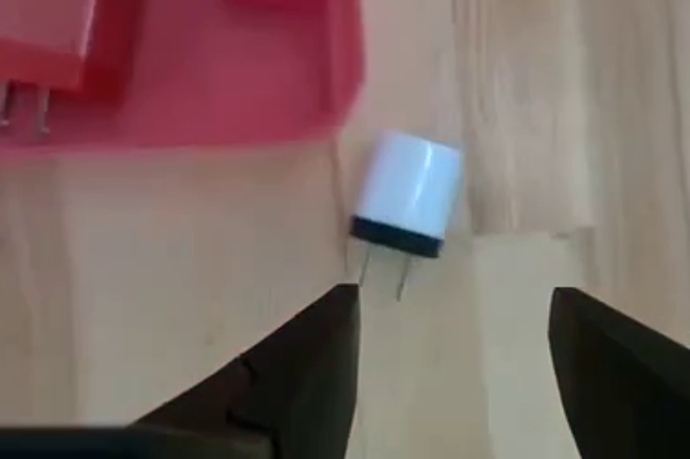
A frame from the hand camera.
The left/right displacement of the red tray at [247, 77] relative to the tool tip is 0.06 m left.
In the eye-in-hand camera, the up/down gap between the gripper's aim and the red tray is 0.03 m up.
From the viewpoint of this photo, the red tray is 0.21 m away.
